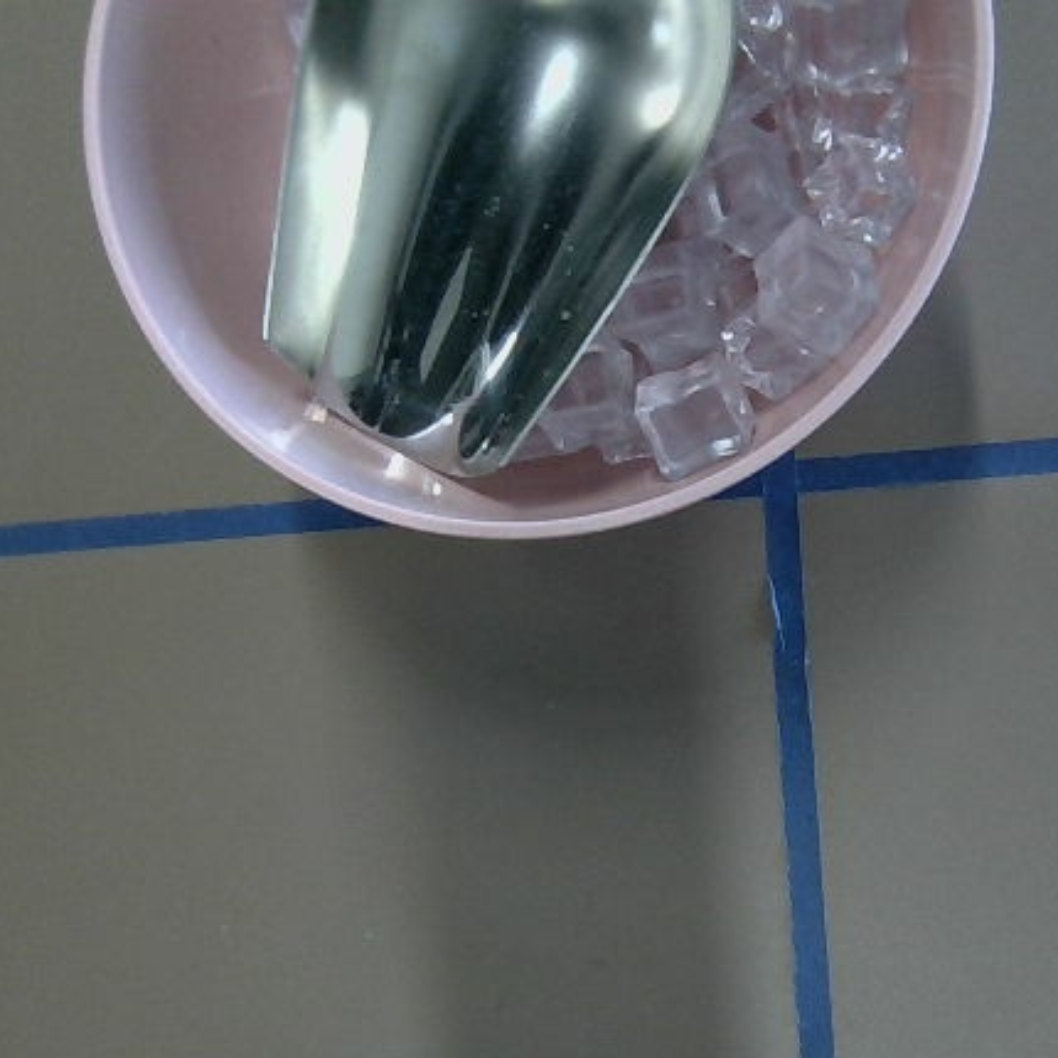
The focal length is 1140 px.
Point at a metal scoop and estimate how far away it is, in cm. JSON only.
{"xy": [490, 210], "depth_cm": 26.3}
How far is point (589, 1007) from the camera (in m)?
0.334
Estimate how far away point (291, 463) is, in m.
0.249
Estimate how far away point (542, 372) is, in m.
0.266
